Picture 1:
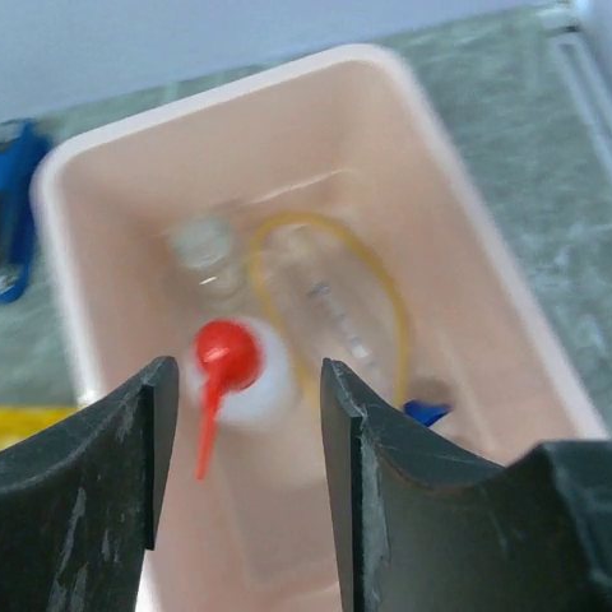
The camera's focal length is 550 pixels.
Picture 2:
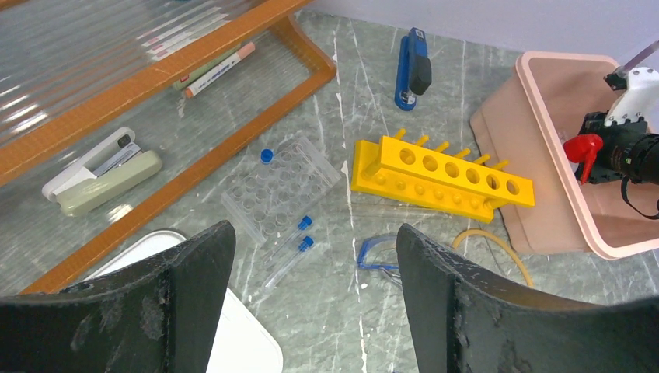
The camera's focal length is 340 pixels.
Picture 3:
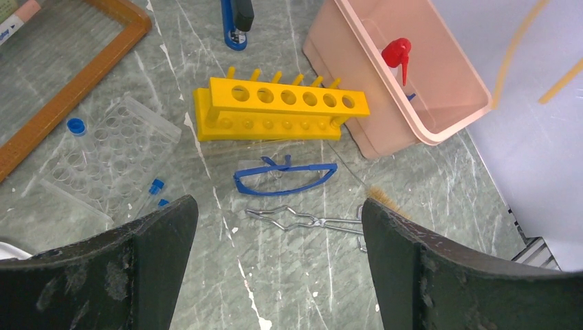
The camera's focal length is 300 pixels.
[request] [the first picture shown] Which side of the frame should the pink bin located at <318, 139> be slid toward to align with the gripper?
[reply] left
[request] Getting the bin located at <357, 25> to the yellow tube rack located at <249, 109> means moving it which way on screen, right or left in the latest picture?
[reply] left
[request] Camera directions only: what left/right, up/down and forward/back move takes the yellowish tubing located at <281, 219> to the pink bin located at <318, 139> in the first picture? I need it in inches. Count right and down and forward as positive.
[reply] [0.9, -1.7, -2.4]
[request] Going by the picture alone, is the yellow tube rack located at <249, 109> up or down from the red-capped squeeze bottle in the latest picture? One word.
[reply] down
